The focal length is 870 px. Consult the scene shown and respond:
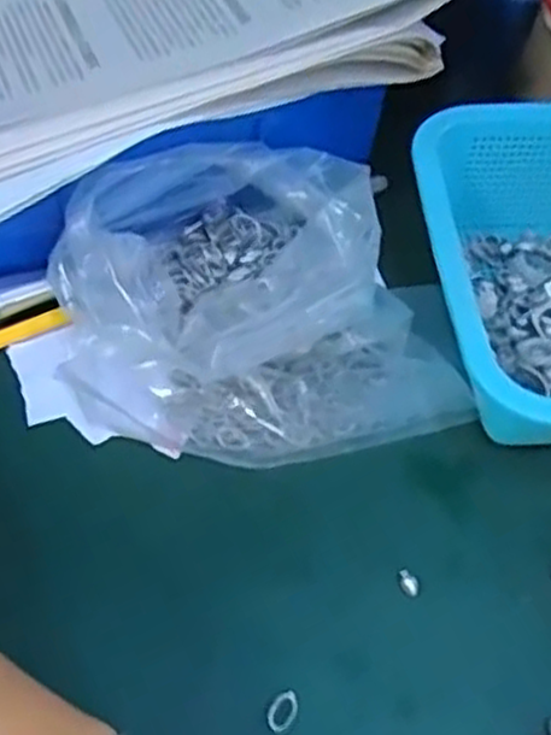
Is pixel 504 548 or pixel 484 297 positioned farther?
pixel 484 297

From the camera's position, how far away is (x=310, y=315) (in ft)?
1.28

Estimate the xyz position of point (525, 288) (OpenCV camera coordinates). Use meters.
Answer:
(0.133, -0.041, 0.481)

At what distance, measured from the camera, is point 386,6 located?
41.0 cm

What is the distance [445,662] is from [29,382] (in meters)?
0.24

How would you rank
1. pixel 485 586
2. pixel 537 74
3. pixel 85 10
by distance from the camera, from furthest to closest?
pixel 537 74
pixel 85 10
pixel 485 586

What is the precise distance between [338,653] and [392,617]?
29mm

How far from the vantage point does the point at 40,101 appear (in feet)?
1.25

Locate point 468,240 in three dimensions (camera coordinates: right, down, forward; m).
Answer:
(0.106, -0.069, 0.494)

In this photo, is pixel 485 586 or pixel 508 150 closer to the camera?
pixel 485 586

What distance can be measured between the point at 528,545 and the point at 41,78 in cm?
30.6

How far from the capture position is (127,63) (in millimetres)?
400

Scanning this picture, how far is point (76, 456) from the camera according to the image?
0.42m

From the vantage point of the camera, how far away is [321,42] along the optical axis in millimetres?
409

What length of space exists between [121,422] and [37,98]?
0.496 feet

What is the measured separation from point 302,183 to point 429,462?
0.16 m

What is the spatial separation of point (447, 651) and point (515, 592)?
43 mm

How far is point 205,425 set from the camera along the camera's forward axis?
41.9 cm

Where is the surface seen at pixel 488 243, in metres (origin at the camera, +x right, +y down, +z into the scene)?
(0.117, -0.068, 0.496)

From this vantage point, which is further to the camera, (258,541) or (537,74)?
(537,74)

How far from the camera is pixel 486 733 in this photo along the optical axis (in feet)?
1.15

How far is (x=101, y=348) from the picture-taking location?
42.7cm

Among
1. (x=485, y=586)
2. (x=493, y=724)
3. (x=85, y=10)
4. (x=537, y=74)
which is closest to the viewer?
(x=493, y=724)
